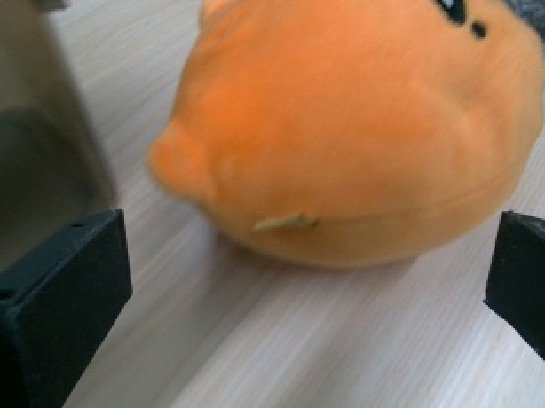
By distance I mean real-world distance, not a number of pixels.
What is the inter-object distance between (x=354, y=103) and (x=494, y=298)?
72 millimetres

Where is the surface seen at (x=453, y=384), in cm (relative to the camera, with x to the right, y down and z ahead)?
(7.5, 7.4, 15.7)

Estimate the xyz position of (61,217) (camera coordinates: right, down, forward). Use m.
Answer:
(-0.105, 0.007, 0.192)

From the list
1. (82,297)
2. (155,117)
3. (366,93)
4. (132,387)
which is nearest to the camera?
(82,297)

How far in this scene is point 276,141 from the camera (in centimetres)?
13.1

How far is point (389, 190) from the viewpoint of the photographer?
13.0cm

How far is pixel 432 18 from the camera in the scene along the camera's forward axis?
0.436 ft

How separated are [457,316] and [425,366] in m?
0.028

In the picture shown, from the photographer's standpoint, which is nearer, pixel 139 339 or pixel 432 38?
pixel 432 38

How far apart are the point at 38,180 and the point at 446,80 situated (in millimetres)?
188

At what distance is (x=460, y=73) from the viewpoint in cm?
13.3

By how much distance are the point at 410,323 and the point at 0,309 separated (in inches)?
6.21

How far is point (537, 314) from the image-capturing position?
7.7 cm

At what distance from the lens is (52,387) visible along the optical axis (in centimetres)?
6.4

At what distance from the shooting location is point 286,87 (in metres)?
0.131

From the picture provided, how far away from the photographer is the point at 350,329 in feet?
0.556

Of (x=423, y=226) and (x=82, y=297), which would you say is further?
(x=423, y=226)
